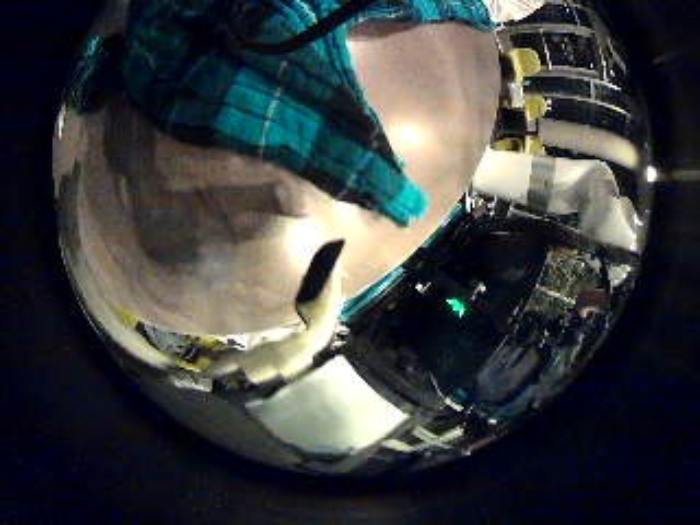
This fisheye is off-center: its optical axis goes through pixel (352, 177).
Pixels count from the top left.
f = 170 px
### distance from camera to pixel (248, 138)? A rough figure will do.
around 6 cm

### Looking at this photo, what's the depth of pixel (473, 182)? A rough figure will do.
around 28 cm

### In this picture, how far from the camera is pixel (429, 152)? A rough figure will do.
around 13 cm

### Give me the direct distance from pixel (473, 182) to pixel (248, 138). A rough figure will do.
around 35 cm

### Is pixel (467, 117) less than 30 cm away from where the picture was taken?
yes

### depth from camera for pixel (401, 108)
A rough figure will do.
around 11 cm

